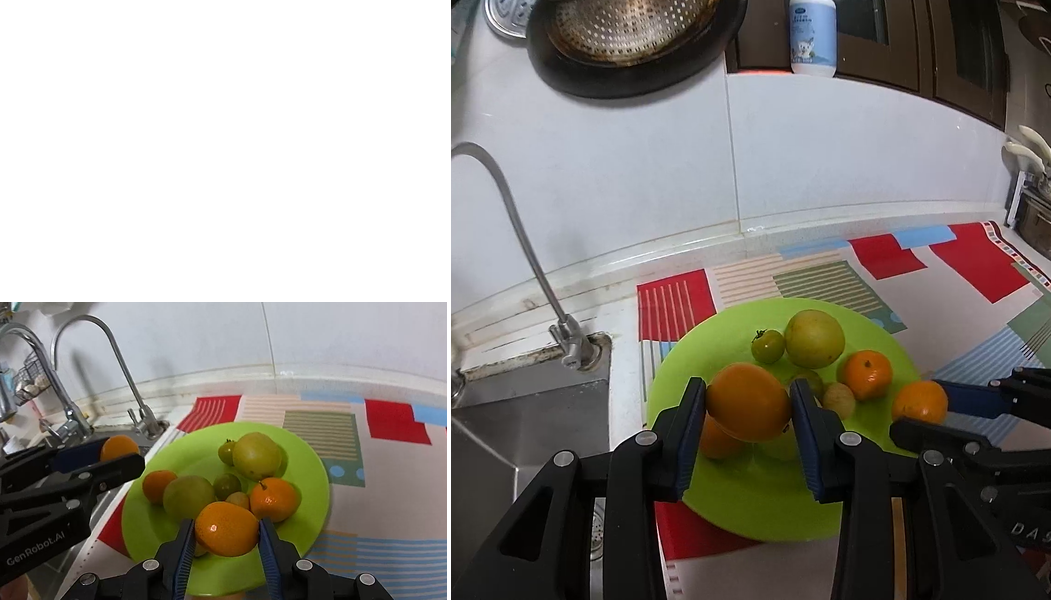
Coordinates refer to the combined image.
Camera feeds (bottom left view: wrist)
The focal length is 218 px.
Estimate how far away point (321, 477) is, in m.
0.195
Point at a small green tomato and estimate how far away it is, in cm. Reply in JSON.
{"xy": [226, 452], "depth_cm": 24.6}
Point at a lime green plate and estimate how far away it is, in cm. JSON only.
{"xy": [305, 448], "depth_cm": 22.9}
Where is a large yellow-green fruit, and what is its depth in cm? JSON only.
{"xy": [256, 455], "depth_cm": 20.6}
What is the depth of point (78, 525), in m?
0.078
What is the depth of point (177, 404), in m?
0.431
